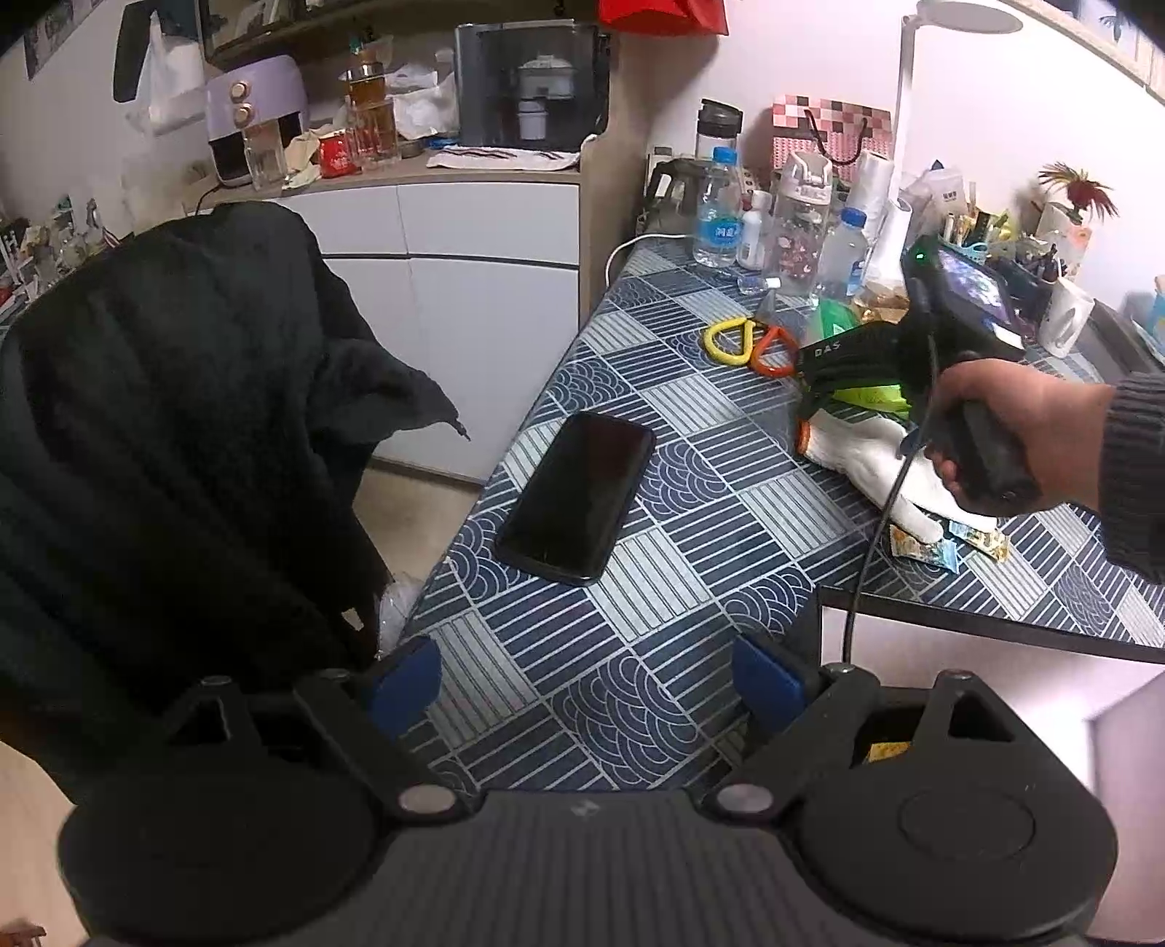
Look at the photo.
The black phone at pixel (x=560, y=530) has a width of 77 millimeters.
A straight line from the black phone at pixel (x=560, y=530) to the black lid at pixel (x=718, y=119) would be 717 millimeters long.
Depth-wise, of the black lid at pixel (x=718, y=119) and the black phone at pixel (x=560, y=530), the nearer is the black phone.
